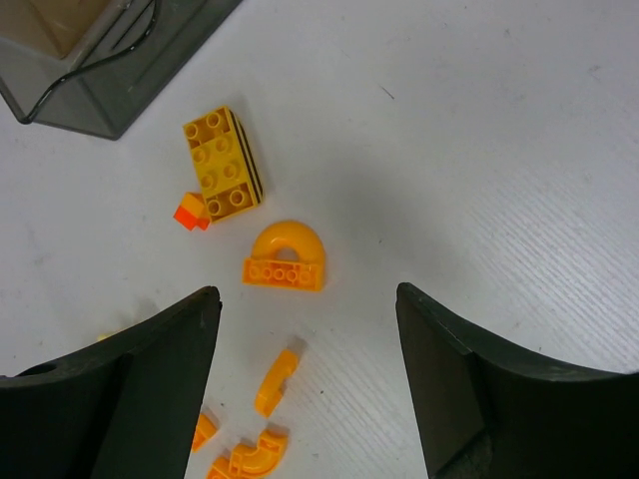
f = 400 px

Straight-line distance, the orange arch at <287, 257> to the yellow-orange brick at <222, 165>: 6.6 cm.
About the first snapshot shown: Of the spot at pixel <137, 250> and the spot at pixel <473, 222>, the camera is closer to the spot at pixel <473, 222>.
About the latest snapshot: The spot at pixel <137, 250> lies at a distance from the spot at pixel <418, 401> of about 22.5 cm.
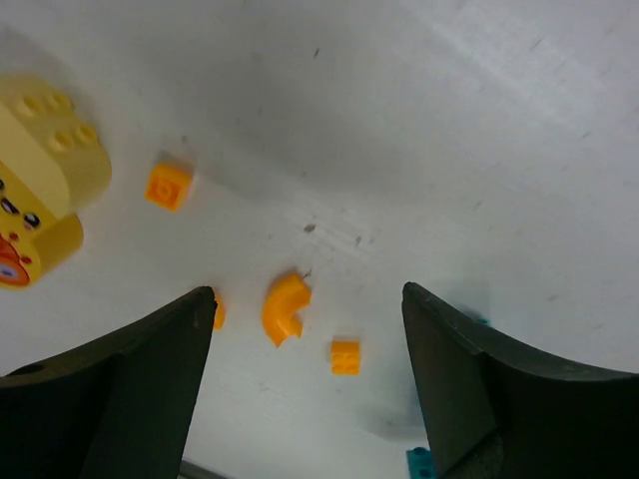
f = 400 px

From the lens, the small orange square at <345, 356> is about 22.0 cm away.
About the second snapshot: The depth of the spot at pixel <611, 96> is 15.8 cm.
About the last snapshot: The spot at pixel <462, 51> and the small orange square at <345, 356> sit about 15.9 cm from each other.
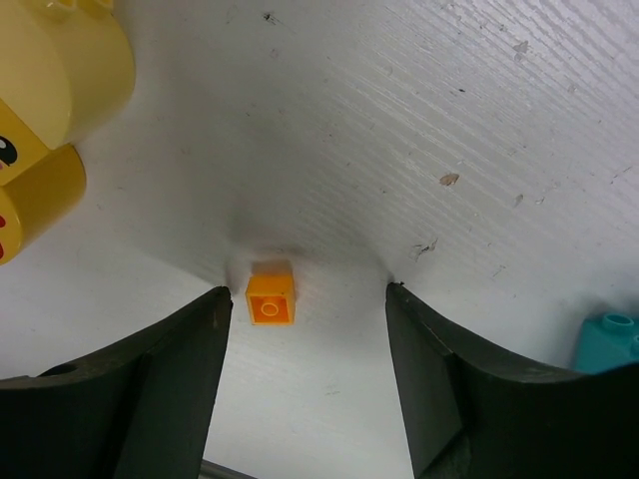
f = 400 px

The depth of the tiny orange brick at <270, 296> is 14.3 cm.
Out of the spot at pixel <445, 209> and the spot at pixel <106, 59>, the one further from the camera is the spot at pixel <445, 209>.
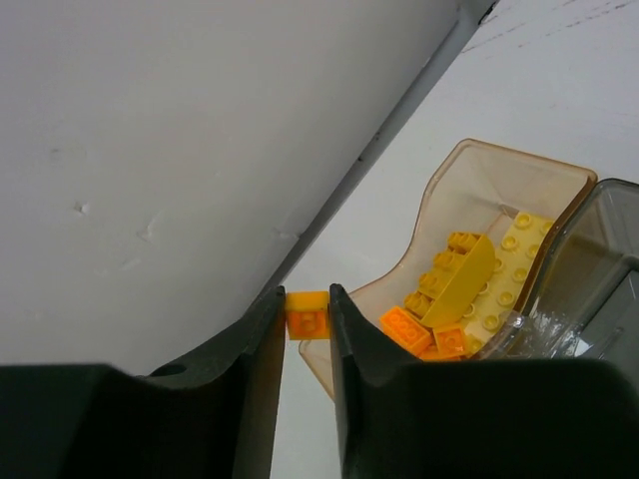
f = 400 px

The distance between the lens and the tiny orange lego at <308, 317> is 14.0 cm.
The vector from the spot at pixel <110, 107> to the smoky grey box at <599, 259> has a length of 36.8 cm.
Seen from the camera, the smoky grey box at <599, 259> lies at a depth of 20.8 cm.
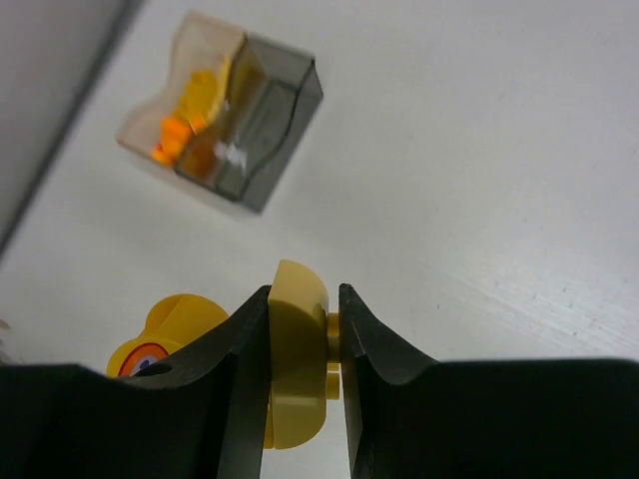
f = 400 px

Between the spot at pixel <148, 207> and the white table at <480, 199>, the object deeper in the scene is the spot at pixel <148, 207>.
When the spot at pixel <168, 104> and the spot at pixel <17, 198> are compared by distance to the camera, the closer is the spot at pixel <168, 104>.
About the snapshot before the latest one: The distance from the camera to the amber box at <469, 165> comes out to 23.5 cm.
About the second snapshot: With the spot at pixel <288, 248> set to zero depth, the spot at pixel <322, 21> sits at -4.6 cm.
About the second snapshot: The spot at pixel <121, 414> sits 8.0 cm from the camera.
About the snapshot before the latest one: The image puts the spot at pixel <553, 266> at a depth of 17.3 cm.
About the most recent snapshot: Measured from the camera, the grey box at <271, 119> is 44.5 cm away.
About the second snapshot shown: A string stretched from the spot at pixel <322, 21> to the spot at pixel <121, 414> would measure 14.8 cm.
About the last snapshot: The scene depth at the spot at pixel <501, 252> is 36.9 cm.
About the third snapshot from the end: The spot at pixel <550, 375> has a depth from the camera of 6.3 cm.
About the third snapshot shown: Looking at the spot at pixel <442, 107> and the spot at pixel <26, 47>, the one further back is the spot at pixel <442, 107>.
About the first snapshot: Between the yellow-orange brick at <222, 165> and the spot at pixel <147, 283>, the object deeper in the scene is the spot at pixel <147, 283>.
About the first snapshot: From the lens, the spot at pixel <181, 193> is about 26.0 cm away.
